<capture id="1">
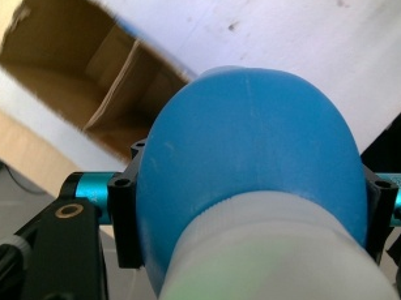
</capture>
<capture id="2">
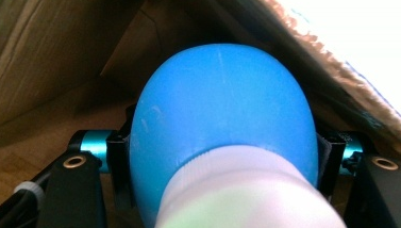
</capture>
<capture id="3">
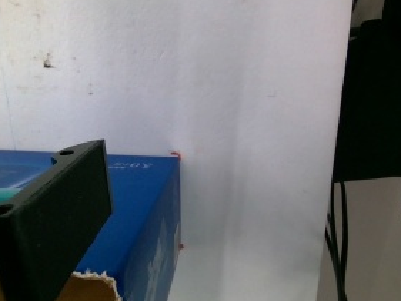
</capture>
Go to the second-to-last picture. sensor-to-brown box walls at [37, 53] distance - 8.3 cm
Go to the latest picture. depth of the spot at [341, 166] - 39.2 cm
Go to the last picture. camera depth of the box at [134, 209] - 19.3 cm
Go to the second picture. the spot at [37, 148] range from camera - 9.5 cm
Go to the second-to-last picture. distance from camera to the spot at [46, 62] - 9.4 cm
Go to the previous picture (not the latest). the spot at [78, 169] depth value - 6.8 cm
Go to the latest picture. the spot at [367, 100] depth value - 36.4 cm
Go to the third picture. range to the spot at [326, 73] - 25.7 cm
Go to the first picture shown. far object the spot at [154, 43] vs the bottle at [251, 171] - The spot at [154, 43]
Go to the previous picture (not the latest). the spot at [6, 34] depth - 6.0 cm
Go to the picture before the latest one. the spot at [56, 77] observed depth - 11.5 cm
